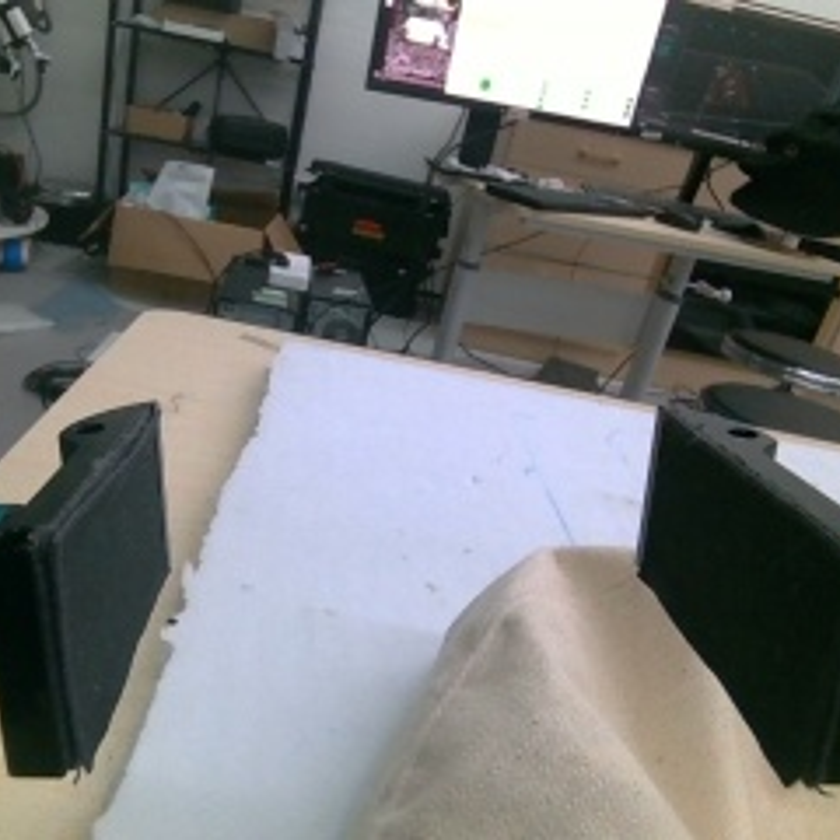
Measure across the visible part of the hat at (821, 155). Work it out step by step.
True size ≈ 24.7 cm
Edge pixels: (808, 236), (829, 108)
Size in pixels = √((829 - 808)² + (236 - 108)²) = 130 px
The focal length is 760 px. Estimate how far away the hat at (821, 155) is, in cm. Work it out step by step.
Distance from the camera = focal length · true size / size in pixels = 760 · 24.7 / 130 = 144.4 cm
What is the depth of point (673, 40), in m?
1.704
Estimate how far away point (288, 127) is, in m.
2.887
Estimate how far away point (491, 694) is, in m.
0.143
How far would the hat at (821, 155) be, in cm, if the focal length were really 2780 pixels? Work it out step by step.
Distance from the camera = focal length · true size / size in pixels = 2780 · 24.7 / 130 = 528.2 cm
